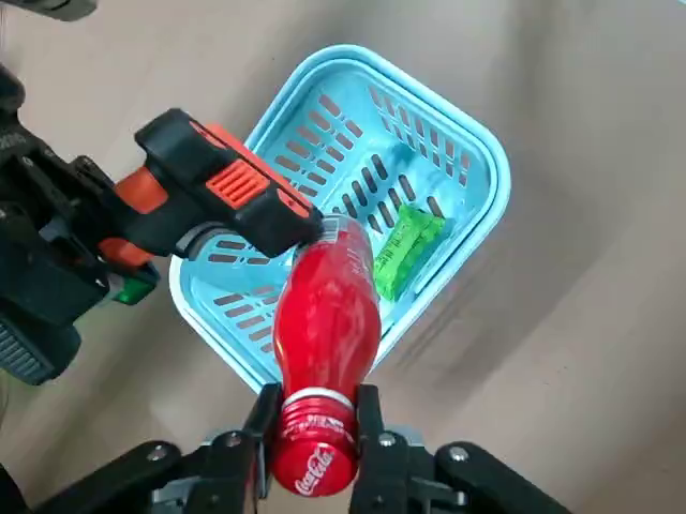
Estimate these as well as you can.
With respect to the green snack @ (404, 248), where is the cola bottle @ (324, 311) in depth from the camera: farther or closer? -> closer
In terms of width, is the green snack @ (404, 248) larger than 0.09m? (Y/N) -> N
